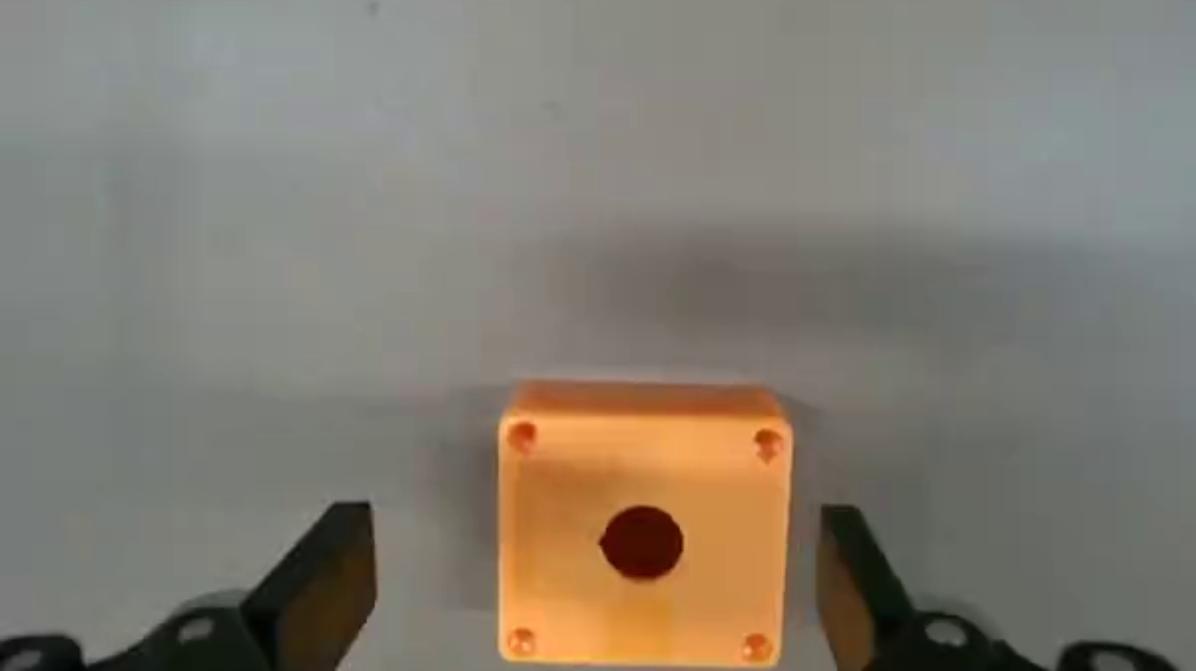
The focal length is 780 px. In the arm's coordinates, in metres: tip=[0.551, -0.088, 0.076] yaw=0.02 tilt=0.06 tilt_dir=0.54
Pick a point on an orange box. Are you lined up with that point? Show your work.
Orange box: pixel (644, 490)
Where the gripper would land: (604, 443)
Error right in the picture ≈ 0.011 m
Error up in the picture ≈ -0.013 m
Picture right, in the arm's axes = (cos(yaw), sin(yaw)) = (cos(0.02), sin(0.02)) = (1.000, 0.020)
Picture up, in the arm's axes = (-sin(yaw), cos(yaw)) = (-0.020, 1.000)
Move = error right * picture right + error up * picture up = 0.011 * (1.000, 0.020) + (-0.013) * (-0.020, 1.000) = (0.011, -0.013) m
Goal = tip + move = (0.551, -0.088) + (0.011, -0.013) = (0.562, -0.101) m
Length of the move = sqrt(0.011^2 + (-0.013)^2) = 0.017 m
Lined up (within 0.02 m)? 0.017 < 0.02, so yes
